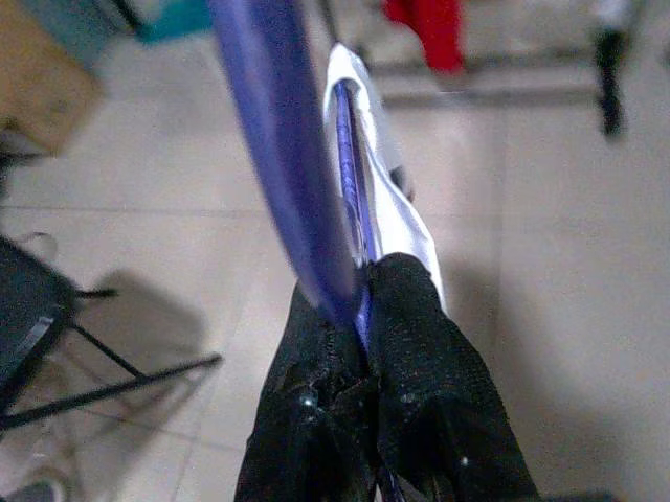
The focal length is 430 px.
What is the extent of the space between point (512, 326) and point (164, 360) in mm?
744

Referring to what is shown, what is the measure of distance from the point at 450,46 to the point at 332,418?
946 mm

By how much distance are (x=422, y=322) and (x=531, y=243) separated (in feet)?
2.907

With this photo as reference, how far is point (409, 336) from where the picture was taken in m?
0.063

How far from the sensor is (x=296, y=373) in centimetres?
6.1

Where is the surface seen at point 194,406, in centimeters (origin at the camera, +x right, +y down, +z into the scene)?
(-29.8, 33.8, 88.6)

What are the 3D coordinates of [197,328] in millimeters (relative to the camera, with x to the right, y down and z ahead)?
(-318, 191, 969)

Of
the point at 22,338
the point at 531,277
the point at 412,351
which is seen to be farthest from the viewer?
the point at 531,277

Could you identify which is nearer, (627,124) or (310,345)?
(310,345)

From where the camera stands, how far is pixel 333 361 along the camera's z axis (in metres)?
0.063

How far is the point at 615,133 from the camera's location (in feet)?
3.047

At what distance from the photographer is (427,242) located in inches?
4.97

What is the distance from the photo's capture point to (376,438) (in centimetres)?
6.5

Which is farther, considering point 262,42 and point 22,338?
point 22,338

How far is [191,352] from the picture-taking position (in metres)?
0.944

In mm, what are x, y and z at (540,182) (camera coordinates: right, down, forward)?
(447, -138, 918)

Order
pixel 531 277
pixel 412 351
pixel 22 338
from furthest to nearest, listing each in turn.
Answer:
1. pixel 531 277
2. pixel 22 338
3. pixel 412 351

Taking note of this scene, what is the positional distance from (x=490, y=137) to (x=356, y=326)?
1.045 meters

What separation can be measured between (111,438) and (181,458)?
0.181 metres

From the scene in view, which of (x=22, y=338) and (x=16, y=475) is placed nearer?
(x=22, y=338)

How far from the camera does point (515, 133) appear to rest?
100.1 centimetres

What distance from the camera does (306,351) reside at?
64 millimetres
